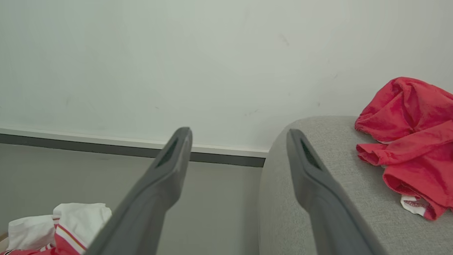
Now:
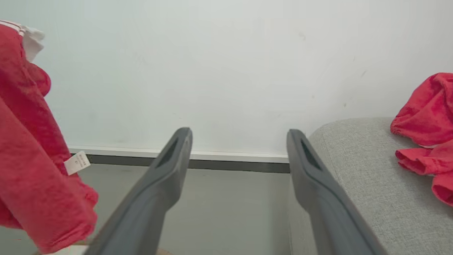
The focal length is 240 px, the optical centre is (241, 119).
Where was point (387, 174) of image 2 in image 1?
[347, 165]
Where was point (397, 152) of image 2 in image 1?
[358, 146]
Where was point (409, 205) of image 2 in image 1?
[363, 192]
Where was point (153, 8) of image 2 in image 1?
out of view
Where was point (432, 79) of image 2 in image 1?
[393, 82]
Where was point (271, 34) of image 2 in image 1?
[253, 31]
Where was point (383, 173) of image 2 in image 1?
[343, 164]
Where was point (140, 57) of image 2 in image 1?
[120, 43]
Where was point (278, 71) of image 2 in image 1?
[258, 68]
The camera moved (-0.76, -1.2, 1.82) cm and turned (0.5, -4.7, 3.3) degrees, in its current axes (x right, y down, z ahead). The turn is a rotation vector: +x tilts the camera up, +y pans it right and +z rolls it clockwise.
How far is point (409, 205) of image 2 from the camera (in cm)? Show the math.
Same point in image 1: (363, 192)
Lens distortion: too large to triangulate
Estimated depth ≈ 25.3 cm
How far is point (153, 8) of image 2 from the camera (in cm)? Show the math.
Same point in image 1: out of view, so can't triangulate
Estimated depth ≈ 58.6 cm
